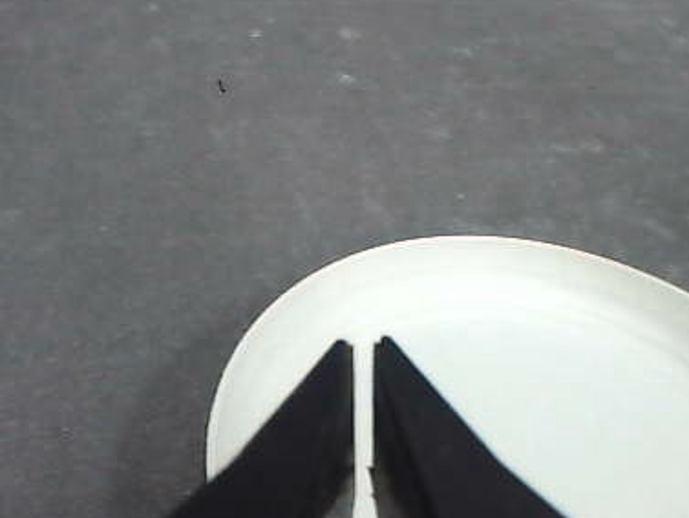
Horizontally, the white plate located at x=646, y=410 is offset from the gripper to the right.
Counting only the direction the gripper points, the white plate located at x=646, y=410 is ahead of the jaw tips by 14.3 centimetres.
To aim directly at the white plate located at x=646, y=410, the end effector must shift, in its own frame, down.
